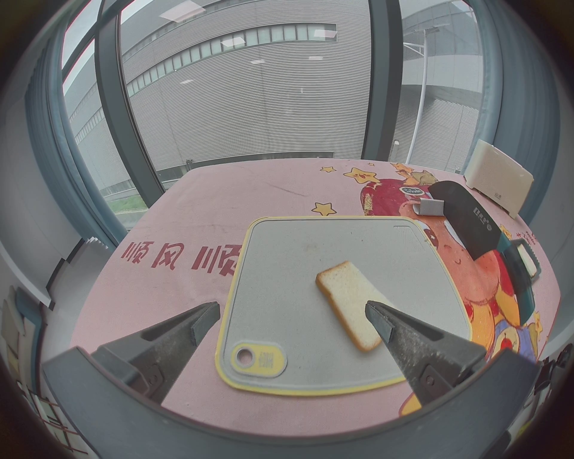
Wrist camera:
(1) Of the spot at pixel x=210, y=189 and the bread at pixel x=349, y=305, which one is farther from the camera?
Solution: the spot at pixel x=210, y=189
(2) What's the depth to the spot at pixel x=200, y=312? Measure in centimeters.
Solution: 7.9 centimetres
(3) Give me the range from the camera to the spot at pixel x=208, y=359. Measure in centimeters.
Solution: 10.7 centimetres
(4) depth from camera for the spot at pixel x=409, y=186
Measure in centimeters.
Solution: 30.0 centimetres
